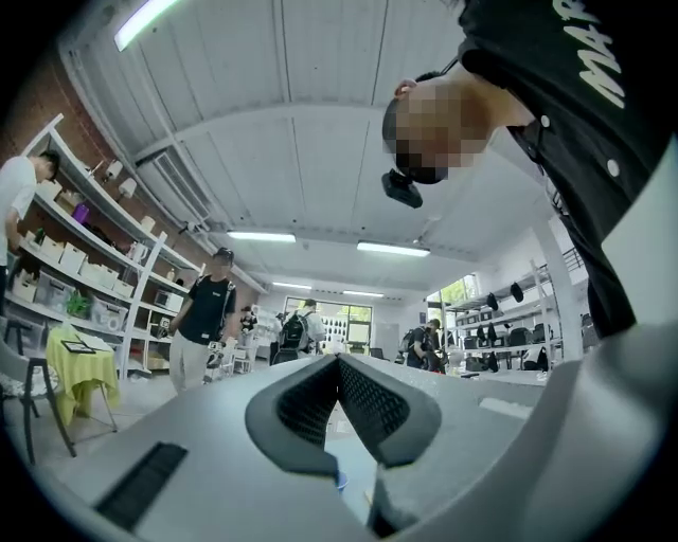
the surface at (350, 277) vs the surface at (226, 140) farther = surface at (350, 277)
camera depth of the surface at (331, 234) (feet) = 9.6
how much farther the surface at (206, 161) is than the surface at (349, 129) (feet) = 0.9
